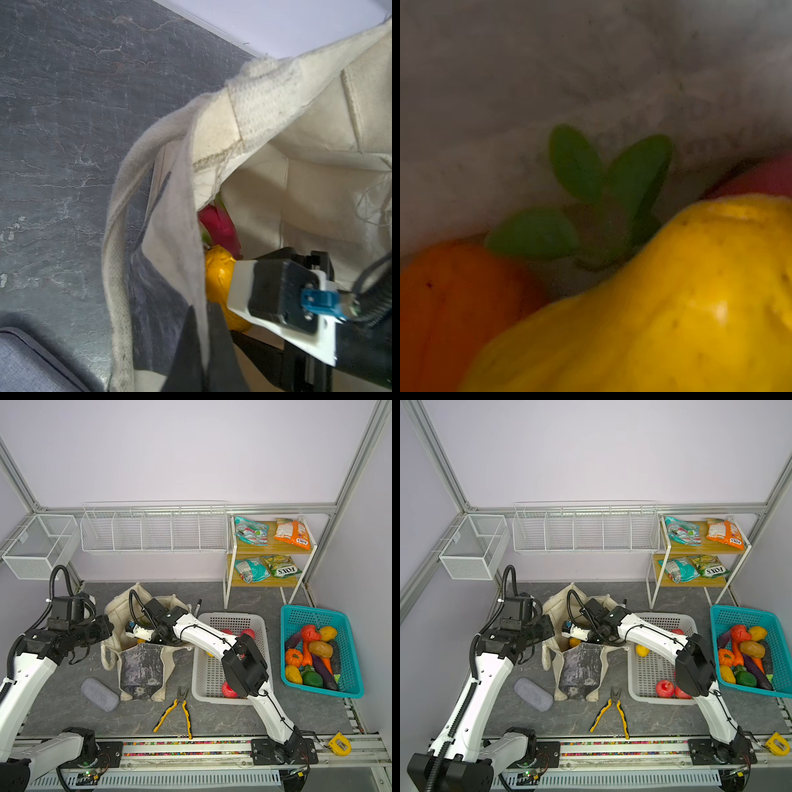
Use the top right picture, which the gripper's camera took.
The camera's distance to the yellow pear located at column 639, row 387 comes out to 6 cm.
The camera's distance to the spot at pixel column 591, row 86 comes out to 11 cm.
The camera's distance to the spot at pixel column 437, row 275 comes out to 16 cm.
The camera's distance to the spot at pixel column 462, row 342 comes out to 15 cm.
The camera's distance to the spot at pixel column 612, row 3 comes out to 9 cm.
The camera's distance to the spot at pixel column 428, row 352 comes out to 15 cm.
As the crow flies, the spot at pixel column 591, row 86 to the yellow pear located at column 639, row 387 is 7 cm.
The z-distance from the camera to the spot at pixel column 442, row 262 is 16 cm.
